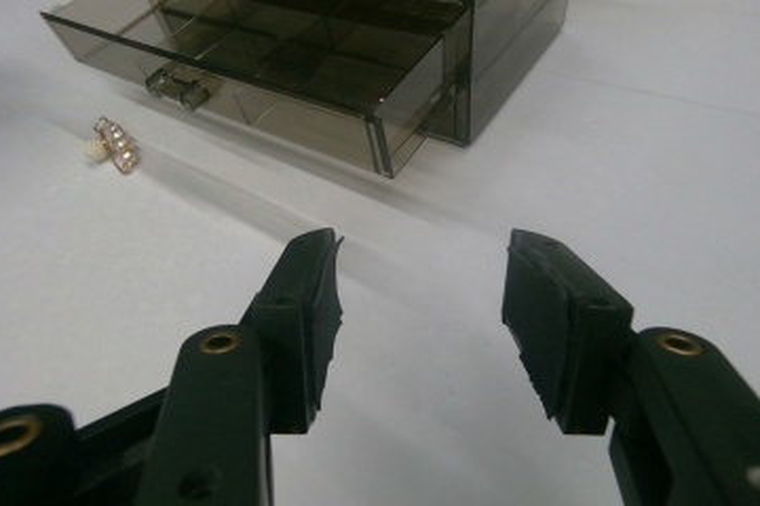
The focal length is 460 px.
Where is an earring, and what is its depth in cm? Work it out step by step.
Pixel: (115, 146)
Endpoints: (107, 159), (124, 129)
Apparent size = sqrt((124 - 107)^2 + (159 - 129)^2) = 34 px
Physical size: about 2.0 cm
Depth = focal length * physical size / apparent size = 460 * 2.0 / 34 = 27.1 cm
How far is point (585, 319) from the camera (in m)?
0.070
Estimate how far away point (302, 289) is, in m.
0.076
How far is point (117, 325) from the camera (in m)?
0.191
